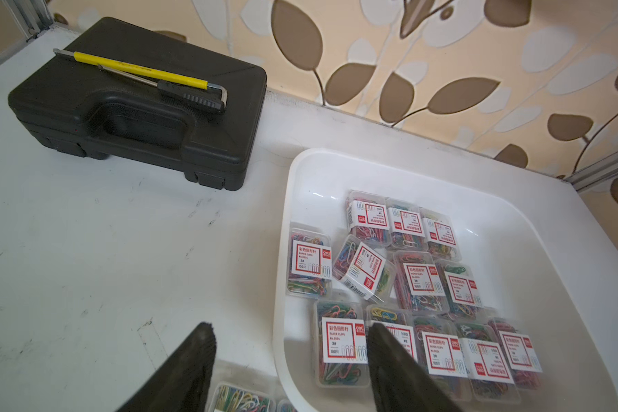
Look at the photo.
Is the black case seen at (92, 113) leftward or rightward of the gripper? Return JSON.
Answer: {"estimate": "left"}
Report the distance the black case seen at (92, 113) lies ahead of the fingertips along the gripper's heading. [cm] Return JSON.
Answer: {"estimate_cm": 19.0}
